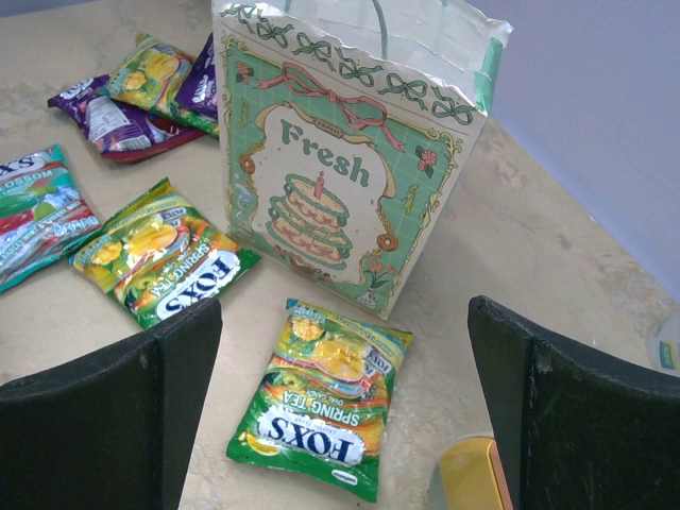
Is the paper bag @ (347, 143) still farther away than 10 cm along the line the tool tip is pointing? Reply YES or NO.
YES
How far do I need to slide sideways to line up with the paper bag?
Right by 0.2 cm
